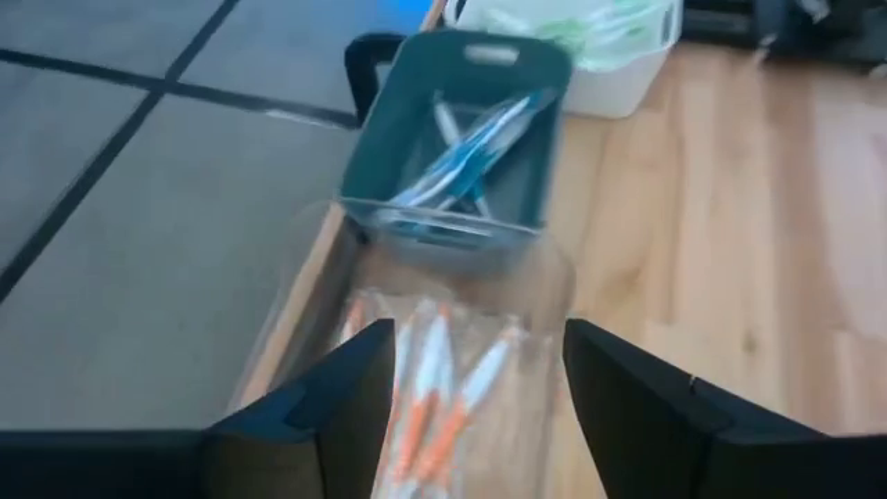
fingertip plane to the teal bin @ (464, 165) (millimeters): 265
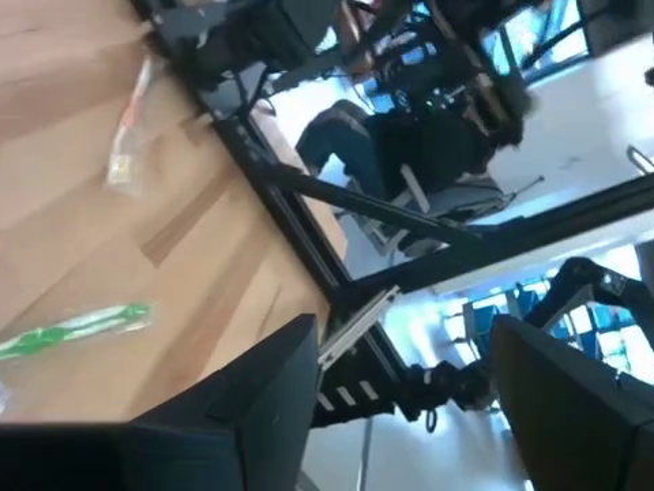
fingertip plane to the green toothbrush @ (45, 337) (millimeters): 138
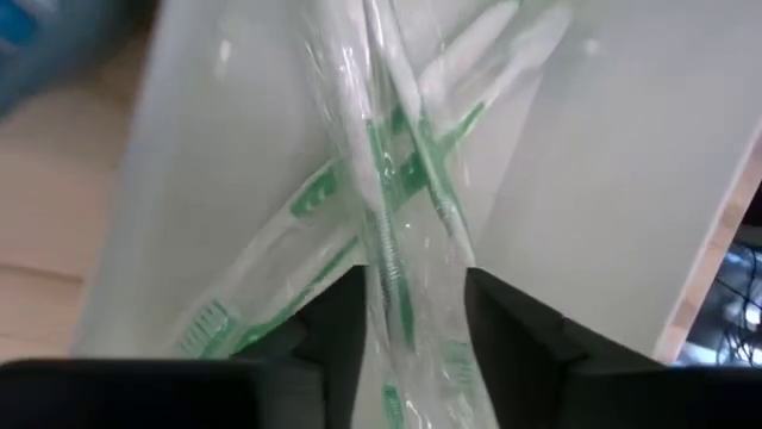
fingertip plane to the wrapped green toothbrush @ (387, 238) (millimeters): 26
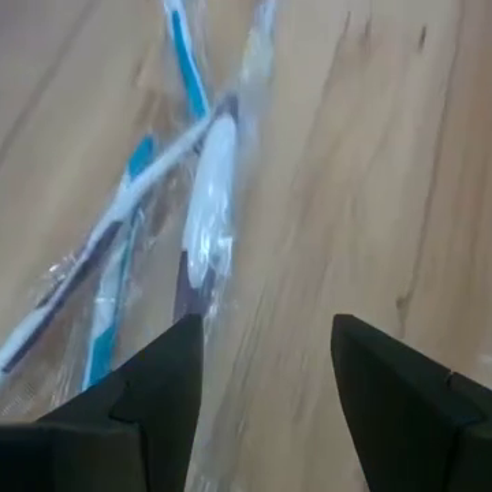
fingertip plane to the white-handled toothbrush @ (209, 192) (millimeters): 79
